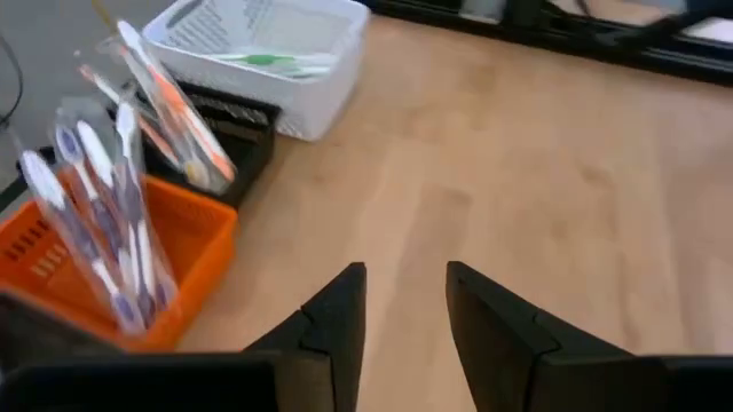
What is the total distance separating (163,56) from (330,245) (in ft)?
0.79

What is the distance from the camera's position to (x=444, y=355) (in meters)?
0.28

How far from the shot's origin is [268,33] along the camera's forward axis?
17.91 inches

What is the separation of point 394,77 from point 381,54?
1.97 inches

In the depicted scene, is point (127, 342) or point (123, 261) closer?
point (127, 342)

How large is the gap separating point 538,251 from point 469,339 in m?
0.27

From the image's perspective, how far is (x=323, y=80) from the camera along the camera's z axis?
336mm

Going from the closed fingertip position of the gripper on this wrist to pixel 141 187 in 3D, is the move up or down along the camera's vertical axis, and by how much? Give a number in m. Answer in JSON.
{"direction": "up", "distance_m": 0.036}

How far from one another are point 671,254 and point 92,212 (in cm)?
48.6

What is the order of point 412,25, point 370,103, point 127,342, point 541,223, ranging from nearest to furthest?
point 127,342 → point 541,223 → point 370,103 → point 412,25

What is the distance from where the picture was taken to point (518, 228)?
0.34 metres

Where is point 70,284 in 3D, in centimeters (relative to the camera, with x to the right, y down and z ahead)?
(-24.1, 6.0, 29.5)

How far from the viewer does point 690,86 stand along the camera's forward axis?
0.47 metres

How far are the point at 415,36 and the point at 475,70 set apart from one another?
10.3 centimetres

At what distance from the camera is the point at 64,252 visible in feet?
1.00

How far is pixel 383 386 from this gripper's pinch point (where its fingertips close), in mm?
187

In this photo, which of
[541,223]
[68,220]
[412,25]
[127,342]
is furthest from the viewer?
[412,25]

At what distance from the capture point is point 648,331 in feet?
0.95

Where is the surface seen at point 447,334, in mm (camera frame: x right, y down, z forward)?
(60, 96, 285)

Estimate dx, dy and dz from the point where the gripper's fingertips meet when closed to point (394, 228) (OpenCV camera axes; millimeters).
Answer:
(12, -2, 228)

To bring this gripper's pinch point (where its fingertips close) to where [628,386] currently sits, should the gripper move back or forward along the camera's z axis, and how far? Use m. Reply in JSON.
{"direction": "back", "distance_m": 0.070}

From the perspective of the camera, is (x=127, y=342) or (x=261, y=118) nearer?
(x=127, y=342)

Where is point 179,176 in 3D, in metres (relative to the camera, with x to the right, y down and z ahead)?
(-0.170, -0.029, 0.329)

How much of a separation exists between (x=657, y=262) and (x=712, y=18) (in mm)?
320

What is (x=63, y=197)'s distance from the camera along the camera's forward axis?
271mm

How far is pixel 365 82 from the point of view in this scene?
1.478 ft

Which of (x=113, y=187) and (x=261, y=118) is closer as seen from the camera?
(x=113, y=187)
